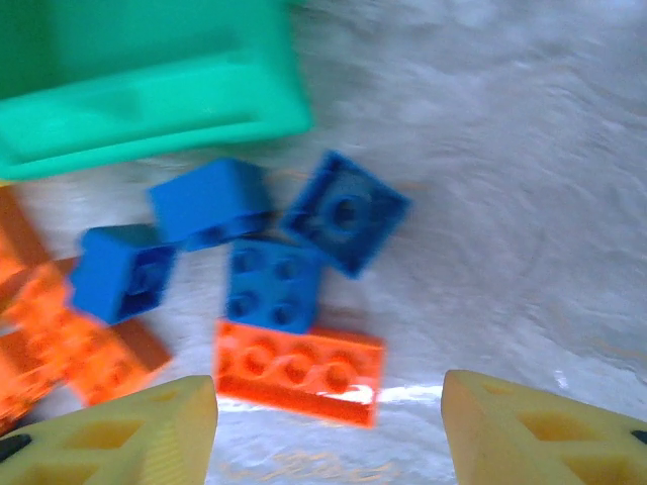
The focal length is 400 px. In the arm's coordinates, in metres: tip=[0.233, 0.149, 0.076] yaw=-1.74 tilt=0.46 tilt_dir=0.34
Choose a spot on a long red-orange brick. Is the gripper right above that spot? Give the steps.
Long red-orange brick: at (298, 368)
Spot straight below the gripper: (365, 328)
Gap right in the image ≈ -0.025 m
Gap up in the image ≈ -0.014 m
Image right, in the arm's axes = (cos(yaw), sin(yaw)) = (cos(-1.74), sin(-1.74)) = (-0.168, -0.986)
Image up, in the arm's axes = (-sin(yaw), cos(yaw)) = (0.986, -0.168)
Move = gap right × image right + gap up × image up = -0.025 × (-0.168, -0.986) + (-0.014) × (0.986, -0.168) = (-0.010, 0.027) m
New position = tip + move = (0.233, 0.149) + (-0.010, 0.027) = (0.223, 0.176) m
Distance to move = √((-0.010)² + 0.027²) = 0.029 m
Lined up (within 0.02 m)? 0.029 ≥ 0.02, so no
